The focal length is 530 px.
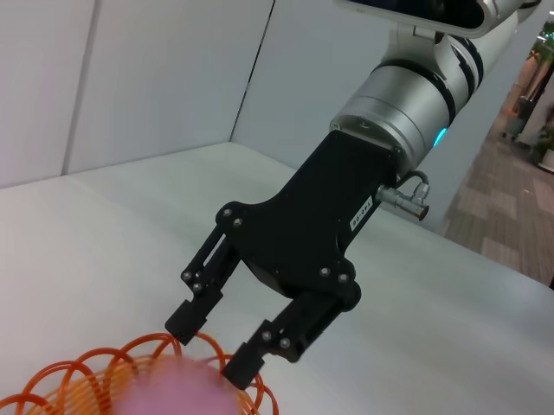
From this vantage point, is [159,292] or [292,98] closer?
[159,292]

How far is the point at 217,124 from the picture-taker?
35.65 inches

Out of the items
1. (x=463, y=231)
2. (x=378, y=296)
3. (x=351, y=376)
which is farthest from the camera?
(x=463, y=231)

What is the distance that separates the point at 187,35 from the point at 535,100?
515.1cm

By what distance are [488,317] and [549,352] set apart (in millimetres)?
73

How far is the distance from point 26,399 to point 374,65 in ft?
2.422

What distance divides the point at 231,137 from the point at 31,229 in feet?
1.744

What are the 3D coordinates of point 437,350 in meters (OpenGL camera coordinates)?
(0.167, -0.142, -0.535)

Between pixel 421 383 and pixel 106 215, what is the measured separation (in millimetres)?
356

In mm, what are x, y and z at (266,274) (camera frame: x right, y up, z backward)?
(-2, -30, -246)

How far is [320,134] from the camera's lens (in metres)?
0.918

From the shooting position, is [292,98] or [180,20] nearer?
[180,20]

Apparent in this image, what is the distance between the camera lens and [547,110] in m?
5.178

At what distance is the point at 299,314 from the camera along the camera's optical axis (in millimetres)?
235

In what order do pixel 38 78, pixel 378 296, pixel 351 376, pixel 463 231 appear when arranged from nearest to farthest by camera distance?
1. pixel 351 376
2. pixel 38 78
3. pixel 378 296
4. pixel 463 231

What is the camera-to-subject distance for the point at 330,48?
875 millimetres

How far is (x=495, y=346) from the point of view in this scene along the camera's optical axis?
1.911 feet

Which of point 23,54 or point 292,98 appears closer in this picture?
point 23,54

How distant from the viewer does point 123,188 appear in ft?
2.104

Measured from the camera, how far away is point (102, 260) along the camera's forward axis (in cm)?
48.6

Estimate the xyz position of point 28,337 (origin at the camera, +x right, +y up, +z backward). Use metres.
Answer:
(-0.169, -0.090, -0.372)

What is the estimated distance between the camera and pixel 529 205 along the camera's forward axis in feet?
13.421

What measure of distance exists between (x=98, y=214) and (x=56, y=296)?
154 millimetres
